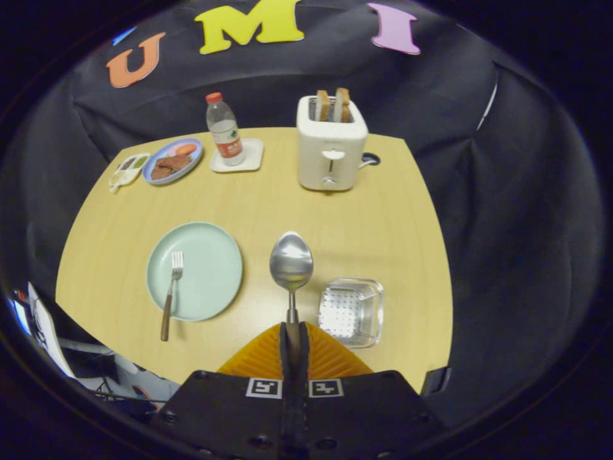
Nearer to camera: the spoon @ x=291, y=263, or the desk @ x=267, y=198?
The spoon
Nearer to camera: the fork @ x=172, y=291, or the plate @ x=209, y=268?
The fork
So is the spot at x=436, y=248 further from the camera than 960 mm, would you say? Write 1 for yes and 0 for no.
0
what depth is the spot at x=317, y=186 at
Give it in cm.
43 cm
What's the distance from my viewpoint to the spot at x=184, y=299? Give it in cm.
31 cm
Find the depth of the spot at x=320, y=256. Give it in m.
0.38 m
